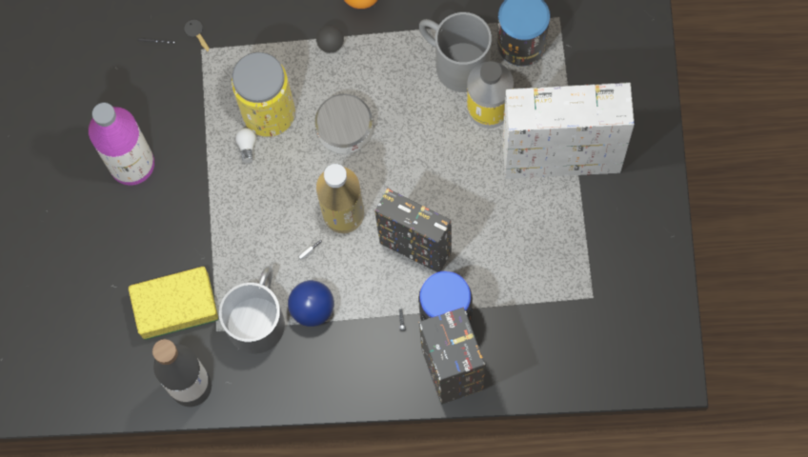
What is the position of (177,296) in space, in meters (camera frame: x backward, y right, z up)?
(-2.434, -0.323, -0.097)

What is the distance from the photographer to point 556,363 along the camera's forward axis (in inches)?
95.71

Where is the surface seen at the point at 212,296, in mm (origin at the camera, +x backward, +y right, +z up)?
(-2456, -275, -98)

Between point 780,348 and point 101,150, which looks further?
point 780,348

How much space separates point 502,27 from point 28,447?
3.927ft

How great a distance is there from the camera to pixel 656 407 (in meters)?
2.408

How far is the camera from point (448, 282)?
2.361 m

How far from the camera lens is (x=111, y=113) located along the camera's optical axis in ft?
7.659

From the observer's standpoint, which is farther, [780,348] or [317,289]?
[780,348]

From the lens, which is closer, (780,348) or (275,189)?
(275,189)

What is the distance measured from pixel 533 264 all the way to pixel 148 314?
1.830ft

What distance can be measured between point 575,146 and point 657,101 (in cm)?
22.0

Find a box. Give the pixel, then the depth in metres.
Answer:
(414, 230), 2.327 metres

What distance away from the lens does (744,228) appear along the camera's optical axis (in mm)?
3103

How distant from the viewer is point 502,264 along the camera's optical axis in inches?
97.43

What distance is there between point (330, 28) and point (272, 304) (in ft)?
1.394

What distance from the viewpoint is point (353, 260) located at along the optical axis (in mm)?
2483

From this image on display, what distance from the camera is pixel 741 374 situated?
9.924ft
